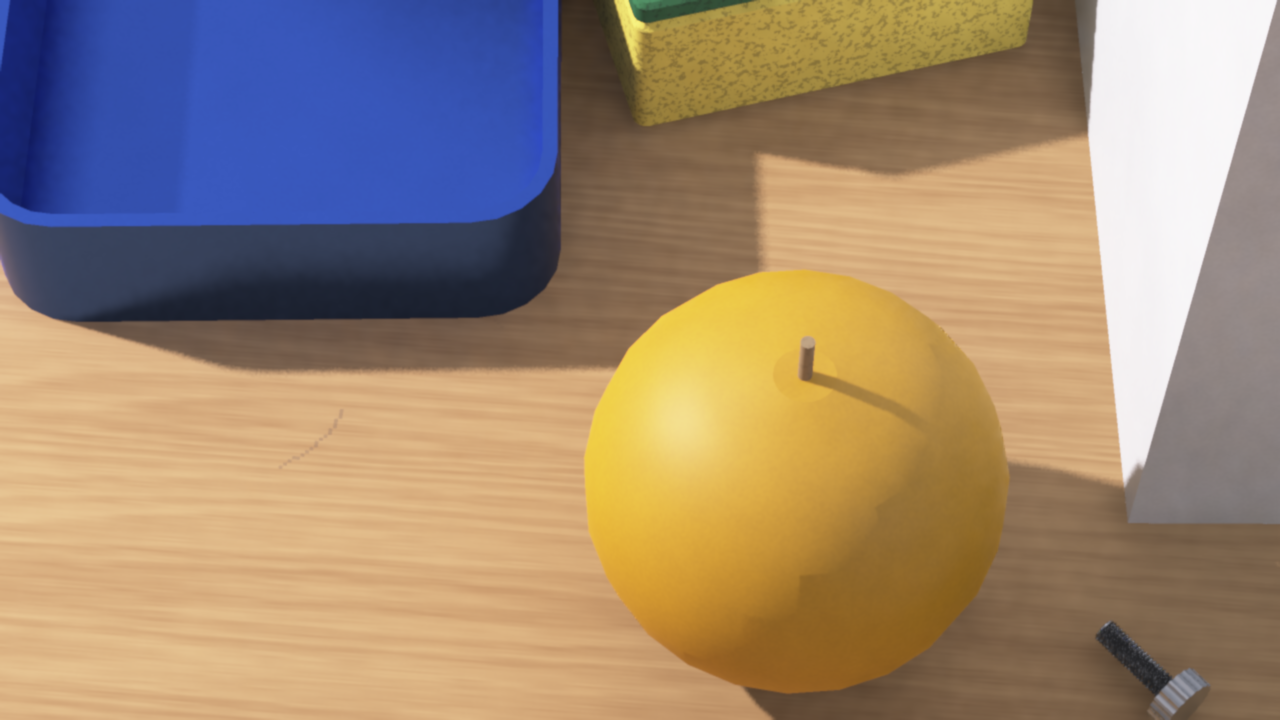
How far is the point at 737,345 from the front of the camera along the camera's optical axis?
1.646ft

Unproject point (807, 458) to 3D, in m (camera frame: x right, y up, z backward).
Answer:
(0.028, -0.017, -0.490)

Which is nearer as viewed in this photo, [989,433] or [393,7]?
[989,433]

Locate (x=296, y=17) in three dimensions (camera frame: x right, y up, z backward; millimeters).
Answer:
(-74, 74, -627)

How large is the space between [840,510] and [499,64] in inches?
6.69

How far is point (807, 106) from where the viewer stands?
61.8cm

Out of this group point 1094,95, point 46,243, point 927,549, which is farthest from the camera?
point 1094,95

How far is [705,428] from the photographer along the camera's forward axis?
0.495 m

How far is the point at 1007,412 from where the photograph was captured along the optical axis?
576mm

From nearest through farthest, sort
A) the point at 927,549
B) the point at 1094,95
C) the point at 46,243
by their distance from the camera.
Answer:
the point at 927,549, the point at 46,243, the point at 1094,95

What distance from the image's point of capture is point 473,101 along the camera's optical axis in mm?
614

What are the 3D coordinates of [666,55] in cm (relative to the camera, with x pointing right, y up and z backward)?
(0.5, 6.2, -59.4)

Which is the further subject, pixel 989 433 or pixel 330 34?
pixel 330 34

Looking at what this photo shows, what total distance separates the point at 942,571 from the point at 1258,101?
0.100 meters

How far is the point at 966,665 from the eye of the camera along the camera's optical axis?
1.788ft

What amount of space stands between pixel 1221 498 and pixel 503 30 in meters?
0.185

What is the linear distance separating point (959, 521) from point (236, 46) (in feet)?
0.687

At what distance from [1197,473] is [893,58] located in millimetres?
121

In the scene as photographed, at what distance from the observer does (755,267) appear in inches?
23.42

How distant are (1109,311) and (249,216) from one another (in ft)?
0.565

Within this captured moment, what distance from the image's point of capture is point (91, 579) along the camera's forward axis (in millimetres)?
555

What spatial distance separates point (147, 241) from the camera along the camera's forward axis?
1.850 feet

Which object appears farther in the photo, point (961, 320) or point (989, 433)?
point (961, 320)
